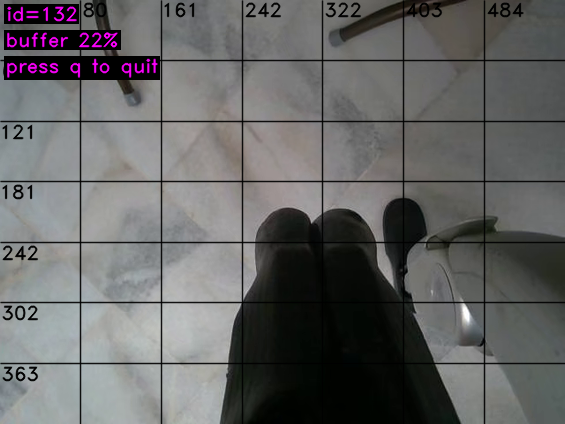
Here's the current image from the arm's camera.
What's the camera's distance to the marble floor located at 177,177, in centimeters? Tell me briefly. 67.4 cm from the camera.
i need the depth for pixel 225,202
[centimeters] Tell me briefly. Pixel 225,202 sits about 66.0 cm away.
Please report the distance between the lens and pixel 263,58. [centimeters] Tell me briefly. About 63.5 cm from the camera.
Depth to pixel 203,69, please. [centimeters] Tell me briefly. I'd say 65.5 cm.
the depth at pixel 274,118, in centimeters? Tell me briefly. Its depth is about 63.6 cm.
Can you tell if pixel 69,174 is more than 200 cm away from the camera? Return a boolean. false
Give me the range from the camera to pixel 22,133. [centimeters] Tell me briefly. Pixel 22,133 sits about 73.8 cm away.
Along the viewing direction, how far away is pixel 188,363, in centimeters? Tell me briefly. Approximately 69.1 cm.
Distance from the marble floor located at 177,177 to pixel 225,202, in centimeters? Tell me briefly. Somewhere around 10.4 cm.
